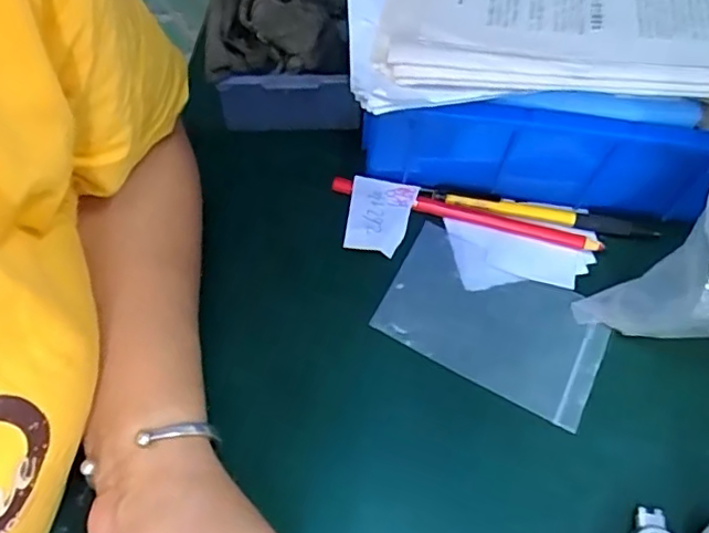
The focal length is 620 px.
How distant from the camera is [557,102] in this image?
1.054ft

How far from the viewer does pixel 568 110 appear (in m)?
0.327

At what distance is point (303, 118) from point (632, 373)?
0.252 meters

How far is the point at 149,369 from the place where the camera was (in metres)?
0.272

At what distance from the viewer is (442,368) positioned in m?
0.346

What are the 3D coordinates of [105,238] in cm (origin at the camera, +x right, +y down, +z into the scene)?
(-11.5, -1.3, 28.7)

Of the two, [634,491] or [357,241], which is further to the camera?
[357,241]

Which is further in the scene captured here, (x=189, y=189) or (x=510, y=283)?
(x=510, y=283)

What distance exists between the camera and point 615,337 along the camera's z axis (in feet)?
1.167

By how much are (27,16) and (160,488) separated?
167 millimetres

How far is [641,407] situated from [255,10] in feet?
1.047

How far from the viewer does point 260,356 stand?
0.340 meters

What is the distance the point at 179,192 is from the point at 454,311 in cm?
16.6

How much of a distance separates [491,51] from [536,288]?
139mm

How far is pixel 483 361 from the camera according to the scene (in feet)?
1.141

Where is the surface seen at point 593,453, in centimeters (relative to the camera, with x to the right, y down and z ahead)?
(12.6, 9.8, 32.7)

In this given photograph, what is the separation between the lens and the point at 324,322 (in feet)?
1.160

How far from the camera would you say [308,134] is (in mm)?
416

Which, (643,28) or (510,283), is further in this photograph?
(510,283)

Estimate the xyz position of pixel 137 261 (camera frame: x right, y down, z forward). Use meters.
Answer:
(-0.101, -0.002, 0.289)

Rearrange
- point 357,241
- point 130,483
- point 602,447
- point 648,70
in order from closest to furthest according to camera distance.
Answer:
point 130,483
point 648,70
point 602,447
point 357,241

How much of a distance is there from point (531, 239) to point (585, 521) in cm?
16.2

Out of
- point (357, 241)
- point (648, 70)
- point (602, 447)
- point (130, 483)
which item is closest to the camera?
point (130, 483)
